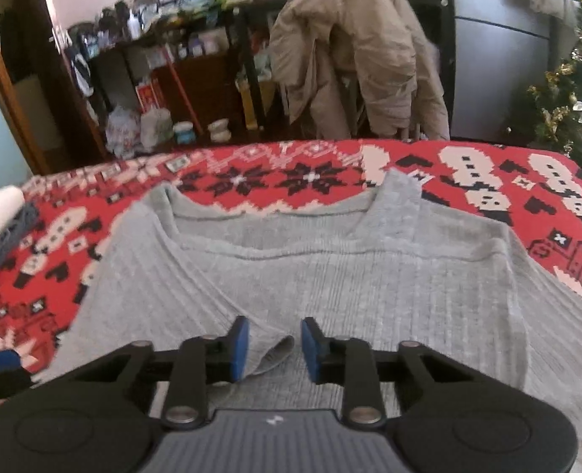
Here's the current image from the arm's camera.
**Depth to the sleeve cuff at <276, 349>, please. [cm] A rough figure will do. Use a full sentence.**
In camera coordinates, the sleeve cuff at <276, 349> has a depth of 17 cm.

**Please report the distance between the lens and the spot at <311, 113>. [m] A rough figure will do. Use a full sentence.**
From the viewpoint of this photo, the spot at <311, 113> is 1.07 m away.

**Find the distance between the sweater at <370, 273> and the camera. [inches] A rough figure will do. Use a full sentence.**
In this image, the depth of the sweater at <370, 273> is roughly 8 in.

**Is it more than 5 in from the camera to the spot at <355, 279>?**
Yes.

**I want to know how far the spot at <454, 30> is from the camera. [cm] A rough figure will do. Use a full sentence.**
The camera is separated from the spot at <454, 30> by 98 cm.

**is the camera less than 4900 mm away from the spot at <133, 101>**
Yes.

